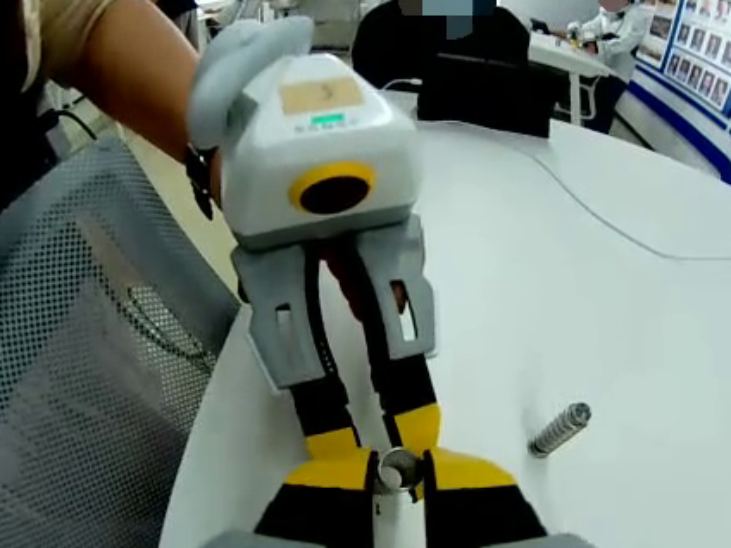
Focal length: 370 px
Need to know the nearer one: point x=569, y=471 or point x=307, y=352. point x=307, y=352
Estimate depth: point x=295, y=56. around 11.5 centimetres
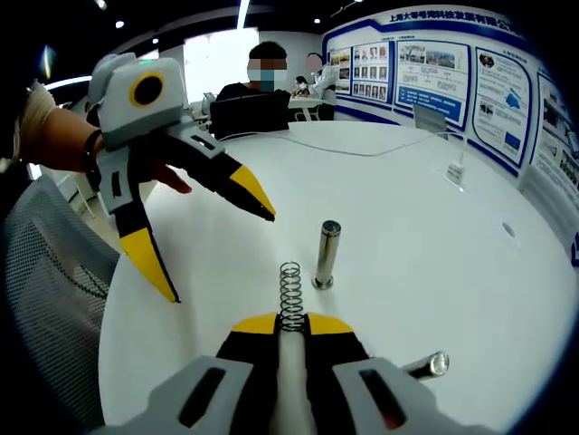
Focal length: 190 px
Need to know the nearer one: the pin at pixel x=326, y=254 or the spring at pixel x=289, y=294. the pin
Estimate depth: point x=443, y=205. around 22.5 centimetres
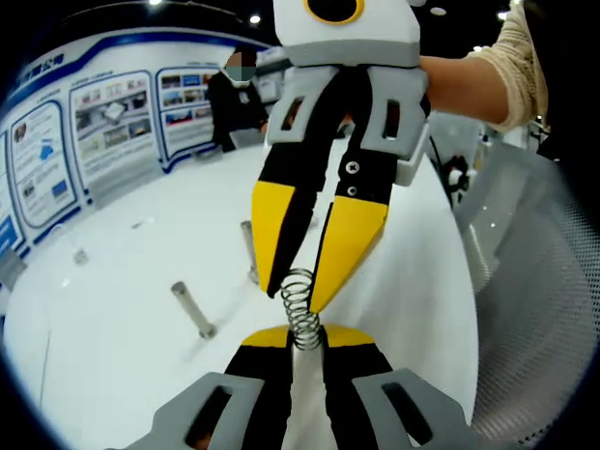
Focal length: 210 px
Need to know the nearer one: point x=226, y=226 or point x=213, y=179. point x=226, y=226
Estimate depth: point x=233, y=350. around 13.4 centimetres
